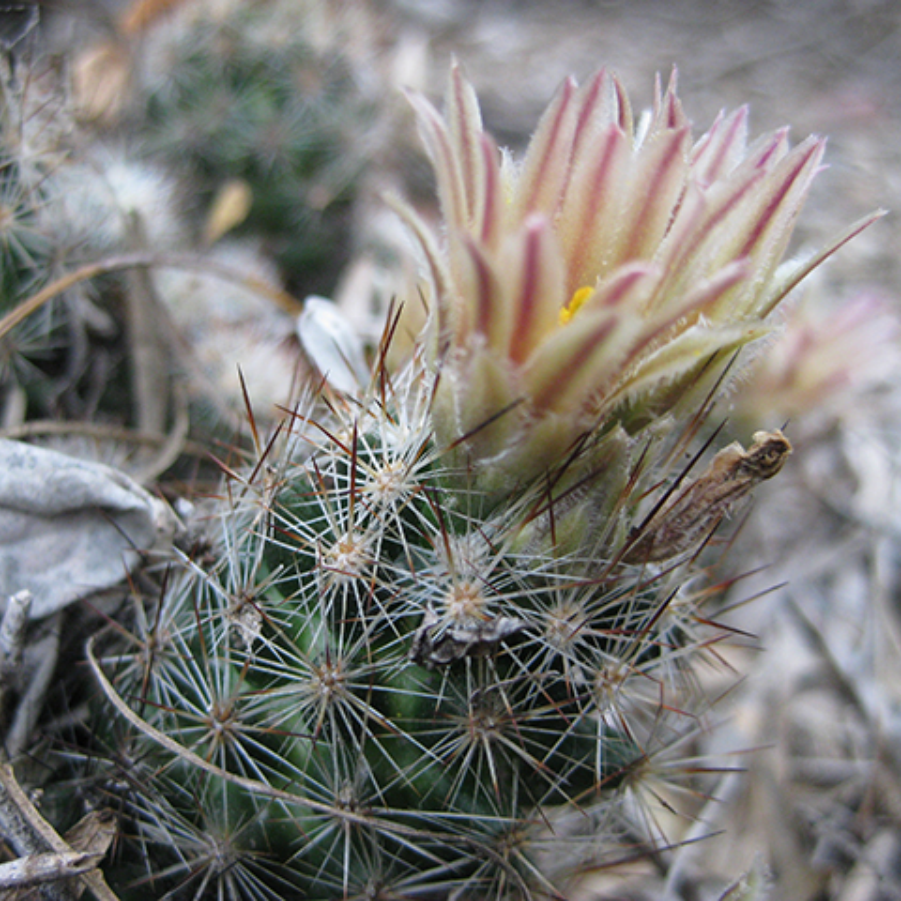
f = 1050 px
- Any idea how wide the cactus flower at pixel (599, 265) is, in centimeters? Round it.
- 3 centimeters
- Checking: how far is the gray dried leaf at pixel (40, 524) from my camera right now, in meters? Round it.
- 0.09 meters
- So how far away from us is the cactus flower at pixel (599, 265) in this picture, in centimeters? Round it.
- 7 centimeters
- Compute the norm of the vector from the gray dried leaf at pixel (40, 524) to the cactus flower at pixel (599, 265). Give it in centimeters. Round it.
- 5 centimeters
